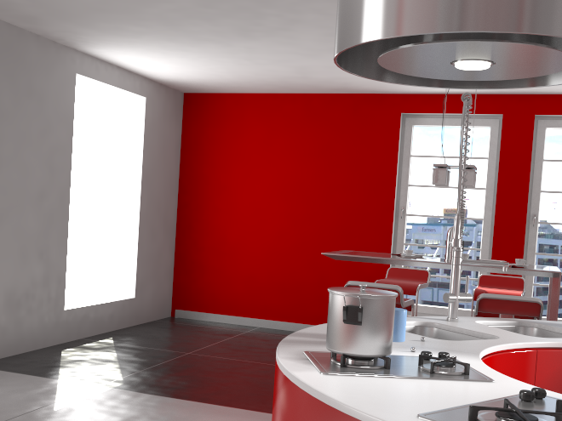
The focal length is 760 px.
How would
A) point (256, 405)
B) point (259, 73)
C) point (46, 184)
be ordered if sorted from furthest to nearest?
point (259, 73) → point (46, 184) → point (256, 405)

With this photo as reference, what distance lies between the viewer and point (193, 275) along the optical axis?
340 inches

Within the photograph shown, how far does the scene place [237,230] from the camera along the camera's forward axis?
8491mm

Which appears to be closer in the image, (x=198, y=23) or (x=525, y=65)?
(x=525, y=65)

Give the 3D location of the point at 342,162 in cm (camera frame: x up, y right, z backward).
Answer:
(51, 66, -815)

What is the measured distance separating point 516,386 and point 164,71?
604 centimetres

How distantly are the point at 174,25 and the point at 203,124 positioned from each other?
3.11 metres

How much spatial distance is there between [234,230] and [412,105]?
2357 mm

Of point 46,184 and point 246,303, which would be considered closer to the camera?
point 46,184

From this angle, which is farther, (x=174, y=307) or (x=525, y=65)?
(x=174, y=307)

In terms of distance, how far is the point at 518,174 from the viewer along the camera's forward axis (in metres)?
7.61

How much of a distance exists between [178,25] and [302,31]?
903 mm

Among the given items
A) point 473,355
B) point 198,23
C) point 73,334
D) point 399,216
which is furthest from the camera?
point 399,216

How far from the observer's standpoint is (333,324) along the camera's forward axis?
201 centimetres

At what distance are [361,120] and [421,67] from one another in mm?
6262

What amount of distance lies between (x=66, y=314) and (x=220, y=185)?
257cm

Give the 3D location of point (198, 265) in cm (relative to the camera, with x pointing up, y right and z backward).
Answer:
(-64, -95, -863)

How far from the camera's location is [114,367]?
5.77 m

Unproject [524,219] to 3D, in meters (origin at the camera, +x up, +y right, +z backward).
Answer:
(-0.09, 2.40, -7.57)

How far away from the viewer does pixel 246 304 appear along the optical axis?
844cm

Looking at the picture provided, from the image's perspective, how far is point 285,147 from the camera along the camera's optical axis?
835 cm

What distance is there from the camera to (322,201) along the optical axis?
8207mm

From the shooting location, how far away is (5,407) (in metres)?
4.45
